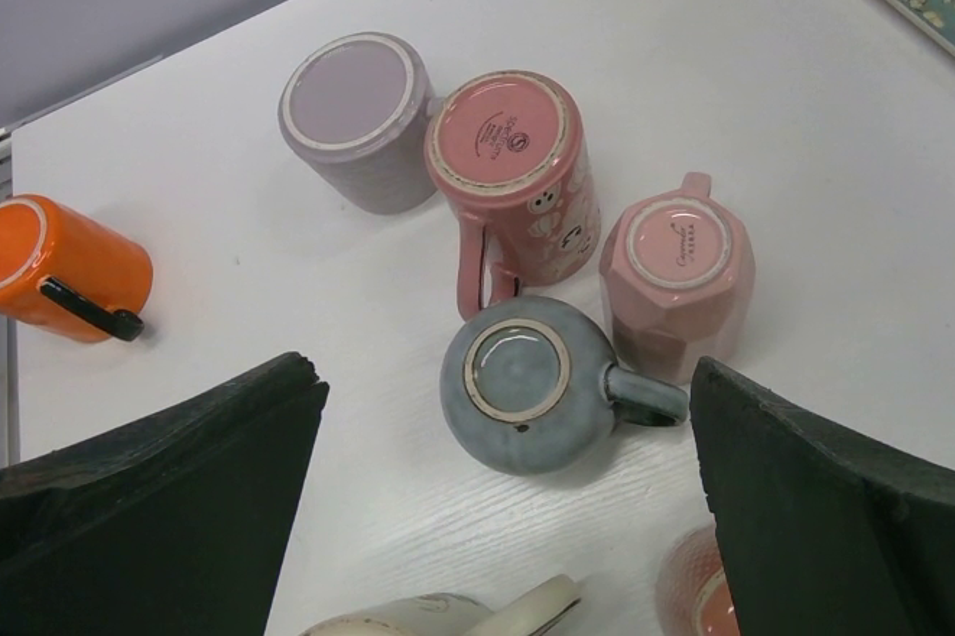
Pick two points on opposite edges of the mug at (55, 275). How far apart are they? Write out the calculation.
True size ≈ 8.2 cm
Endpoints: (36, 325), (79, 213)
Size in pixels = √((79 − 36)² + (325 − 213)²) = 120 px
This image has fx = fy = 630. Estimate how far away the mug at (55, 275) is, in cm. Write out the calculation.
Depth = focal length × true size / size in pixels = 630 × 8.2 / 120 = 43.0 cm
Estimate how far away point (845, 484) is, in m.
0.076
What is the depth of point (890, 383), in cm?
35.2
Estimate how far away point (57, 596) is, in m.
0.067
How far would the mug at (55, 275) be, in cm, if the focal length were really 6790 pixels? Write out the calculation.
Depth = focal length × true size / size in pixels = 6790 × 8.2 / 120 = 464.0 cm
